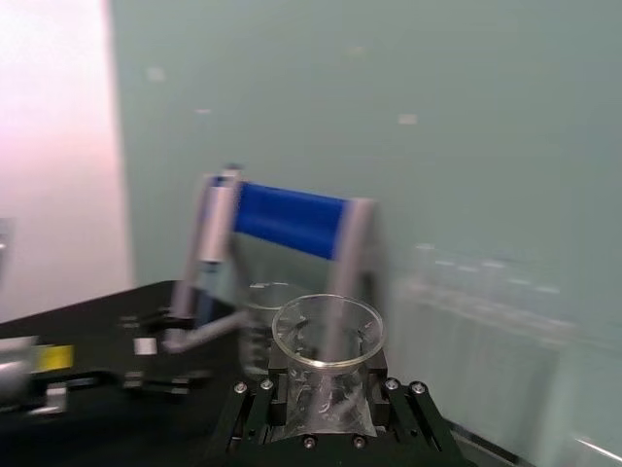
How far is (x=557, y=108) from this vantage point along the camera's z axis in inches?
13.73

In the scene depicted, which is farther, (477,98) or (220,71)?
(220,71)

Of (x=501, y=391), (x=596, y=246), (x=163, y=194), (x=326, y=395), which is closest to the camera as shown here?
(x=326, y=395)

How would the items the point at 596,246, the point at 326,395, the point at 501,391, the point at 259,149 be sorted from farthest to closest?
the point at 259,149 → the point at 501,391 → the point at 596,246 → the point at 326,395

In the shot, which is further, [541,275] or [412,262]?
[412,262]

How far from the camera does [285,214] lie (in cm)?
47.6

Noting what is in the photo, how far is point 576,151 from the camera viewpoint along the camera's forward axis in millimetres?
344

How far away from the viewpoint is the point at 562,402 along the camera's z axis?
0.39 metres

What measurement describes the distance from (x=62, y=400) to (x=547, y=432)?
476 mm

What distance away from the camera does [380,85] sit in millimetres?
467

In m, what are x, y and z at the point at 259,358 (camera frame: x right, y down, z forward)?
(-0.069, 0.173, 0.529)

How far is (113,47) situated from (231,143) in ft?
1.65

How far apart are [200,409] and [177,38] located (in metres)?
0.66

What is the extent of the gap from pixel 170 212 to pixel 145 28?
0.39 m

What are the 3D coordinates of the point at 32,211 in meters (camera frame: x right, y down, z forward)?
(-0.634, -0.051, 0.870)

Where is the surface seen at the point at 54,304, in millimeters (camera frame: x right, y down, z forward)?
(-635, 176, 948)

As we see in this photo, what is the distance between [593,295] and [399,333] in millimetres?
194

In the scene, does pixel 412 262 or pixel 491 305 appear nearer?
pixel 491 305

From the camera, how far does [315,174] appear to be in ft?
1.85

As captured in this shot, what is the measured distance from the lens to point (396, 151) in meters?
0.47

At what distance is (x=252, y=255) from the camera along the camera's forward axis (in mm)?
699

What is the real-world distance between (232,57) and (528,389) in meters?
0.63

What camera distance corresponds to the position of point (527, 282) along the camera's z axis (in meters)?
0.39
